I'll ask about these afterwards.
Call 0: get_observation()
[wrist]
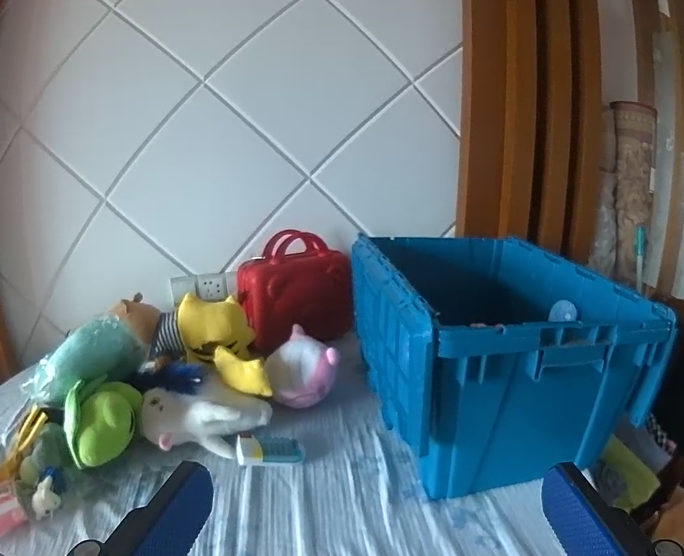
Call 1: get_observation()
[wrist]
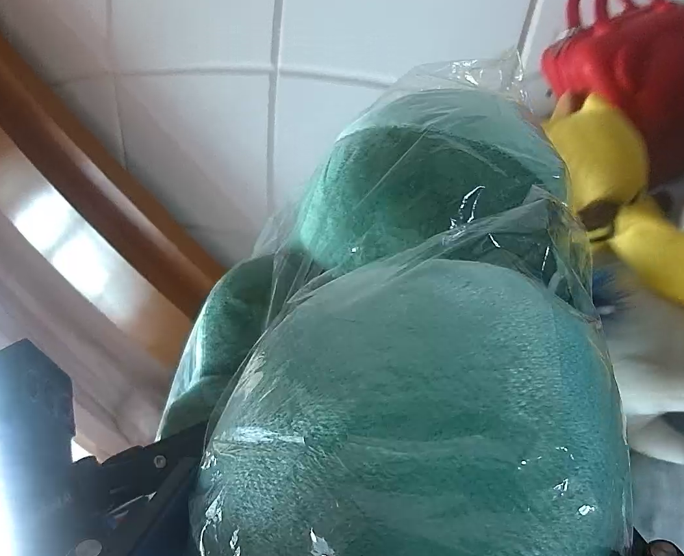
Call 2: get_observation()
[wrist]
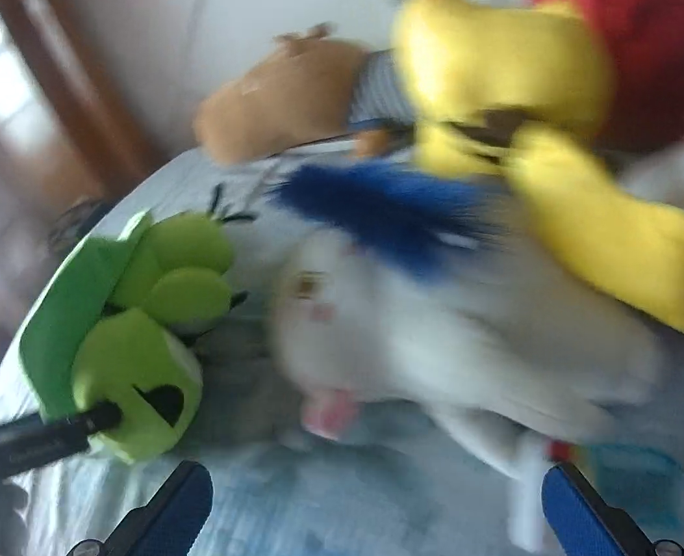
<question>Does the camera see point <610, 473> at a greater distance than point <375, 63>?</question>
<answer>No.</answer>
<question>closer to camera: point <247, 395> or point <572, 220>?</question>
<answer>That's point <572, 220>.</answer>
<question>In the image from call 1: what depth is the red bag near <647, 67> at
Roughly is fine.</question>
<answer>38 cm from the camera.</answer>
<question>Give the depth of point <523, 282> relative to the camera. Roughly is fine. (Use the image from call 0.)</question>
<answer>The depth is 88 cm.</answer>
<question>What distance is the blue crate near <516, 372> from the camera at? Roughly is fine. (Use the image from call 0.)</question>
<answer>It's 44 cm away.</answer>
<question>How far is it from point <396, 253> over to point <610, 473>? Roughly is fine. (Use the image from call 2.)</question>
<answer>Estimated: 17 cm.</answer>
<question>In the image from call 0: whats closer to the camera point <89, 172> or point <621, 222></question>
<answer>That would be point <89, 172>.</answer>
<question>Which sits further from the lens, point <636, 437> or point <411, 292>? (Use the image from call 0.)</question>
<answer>Point <636, 437> lies farther out.</answer>
